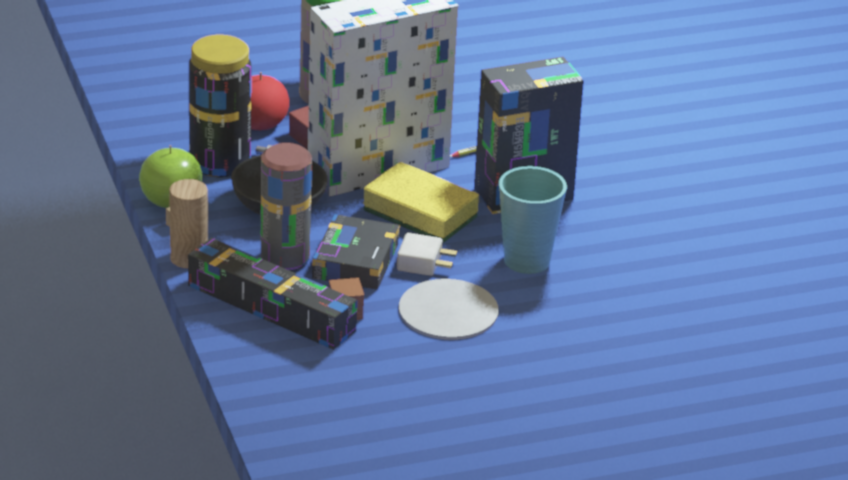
estimated depth of the box at (380, 88):
3.1 m
range to the coaster at (448, 309):
2.9 m
